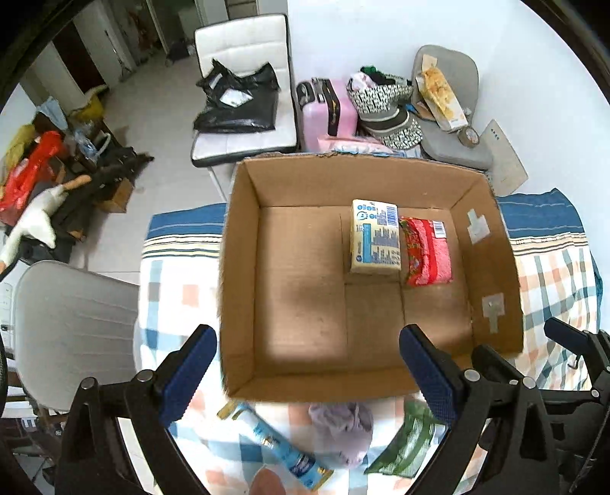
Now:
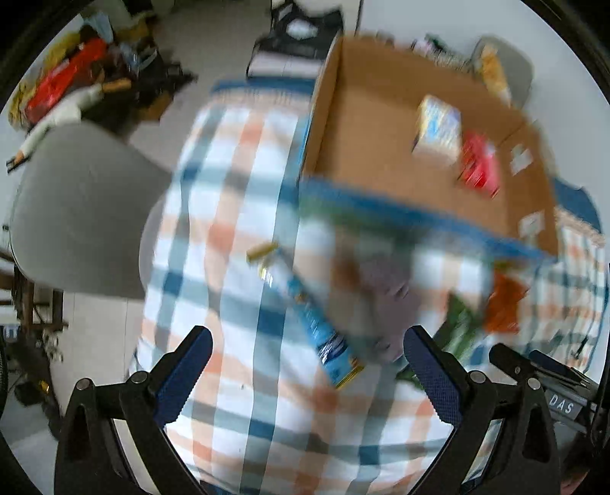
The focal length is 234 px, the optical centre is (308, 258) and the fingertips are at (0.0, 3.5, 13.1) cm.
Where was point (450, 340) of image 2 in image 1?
[407, 443]
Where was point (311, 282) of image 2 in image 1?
[273, 423]
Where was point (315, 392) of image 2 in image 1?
[299, 491]
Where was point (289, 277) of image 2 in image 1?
[254, 425]
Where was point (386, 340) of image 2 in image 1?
[347, 453]
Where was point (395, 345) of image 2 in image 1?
[356, 456]
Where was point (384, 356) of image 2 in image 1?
[348, 465]
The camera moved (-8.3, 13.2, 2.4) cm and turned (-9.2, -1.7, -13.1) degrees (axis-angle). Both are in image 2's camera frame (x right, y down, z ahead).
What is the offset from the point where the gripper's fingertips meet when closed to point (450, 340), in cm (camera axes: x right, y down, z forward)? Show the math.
Same point in image 1: (407, 443)
Lens distortion: too large to triangulate
Estimated depth ≈ 22.0 cm
Right of the camera ≈ 16.3 cm
Down from the camera ≈ 9.5 cm
Offset = (right, down, depth) - fingertips = (16.3, 9.5, 22.0) - (0.0, 3.5, 13.1) = (16.3, 6.0, 8.9) cm
Would closing now pinch that exact spot? no
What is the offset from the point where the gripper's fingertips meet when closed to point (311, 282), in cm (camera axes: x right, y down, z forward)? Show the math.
Same point in image 1: (273, 423)
Lens distortion: too large to triangulate
Estimated depth ≈ 25.3 cm
Right of the camera = (x - centre x) * depth / focal length = (311 - 308) * 25.3 / 234 = 0.3 cm
Down from the camera = (y - centre y) * depth / focal length = (282 - 258) * 25.3 / 234 = 2.6 cm
Offset = (right, down, depth) - fingertips = (0.3, 2.6, 25.3) - (0.0, 3.5, 13.1) = (0.3, -0.9, 12.2) cm
Would closing now pinch that exact spot? no
